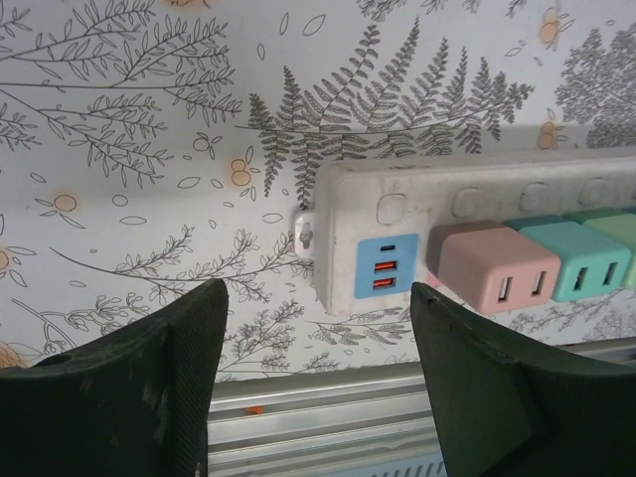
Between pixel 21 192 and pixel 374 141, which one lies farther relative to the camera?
pixel 374 141

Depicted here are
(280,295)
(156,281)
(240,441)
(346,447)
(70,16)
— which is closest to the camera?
(70,16)

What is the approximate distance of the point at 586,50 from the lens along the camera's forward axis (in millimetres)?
216

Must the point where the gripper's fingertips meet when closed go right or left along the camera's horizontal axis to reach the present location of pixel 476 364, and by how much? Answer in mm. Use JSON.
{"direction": "right", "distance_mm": 36}

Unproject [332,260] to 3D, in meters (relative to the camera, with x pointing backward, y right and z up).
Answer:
(-0.189, 0.009, -0.010)

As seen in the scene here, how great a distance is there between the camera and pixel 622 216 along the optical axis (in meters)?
0.213

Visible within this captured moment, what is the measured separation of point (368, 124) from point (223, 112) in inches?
2.84

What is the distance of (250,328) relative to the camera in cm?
22.9

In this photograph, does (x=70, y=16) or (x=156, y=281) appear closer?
(x=70, y=16)

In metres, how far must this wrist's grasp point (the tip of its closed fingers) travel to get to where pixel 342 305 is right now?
0.056

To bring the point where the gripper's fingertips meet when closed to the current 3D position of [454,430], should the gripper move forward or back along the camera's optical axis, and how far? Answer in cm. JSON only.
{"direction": "back", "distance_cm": 4.7}

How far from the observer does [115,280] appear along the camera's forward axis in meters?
0.194

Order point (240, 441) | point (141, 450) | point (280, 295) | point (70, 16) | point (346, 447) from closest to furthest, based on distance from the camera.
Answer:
point (141, 450) → point (70, 16) → point (280, 295) → point (240, 441) → point (346, 447)

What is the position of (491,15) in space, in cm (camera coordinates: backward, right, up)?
(-19.3, 8.9, 11.2)

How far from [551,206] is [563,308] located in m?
0.133

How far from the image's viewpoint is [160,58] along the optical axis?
0.528 ft

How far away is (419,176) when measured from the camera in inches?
7.21

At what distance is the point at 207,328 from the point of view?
0.122 meters

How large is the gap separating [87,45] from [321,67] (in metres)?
0.097

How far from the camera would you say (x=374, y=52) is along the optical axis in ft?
0.604

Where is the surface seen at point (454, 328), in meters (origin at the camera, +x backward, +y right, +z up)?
(-0.101, 0.037, -0.023)

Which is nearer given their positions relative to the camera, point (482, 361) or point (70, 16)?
point (482, 361)

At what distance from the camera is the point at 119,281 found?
0.640 ft

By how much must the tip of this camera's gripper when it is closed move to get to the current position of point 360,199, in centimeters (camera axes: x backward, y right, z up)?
(-3.0, 2.0, 3.7)

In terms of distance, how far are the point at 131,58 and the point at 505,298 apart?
0.187 metres

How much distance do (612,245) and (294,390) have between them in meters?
0.198

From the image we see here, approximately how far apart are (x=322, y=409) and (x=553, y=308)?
0.636ft
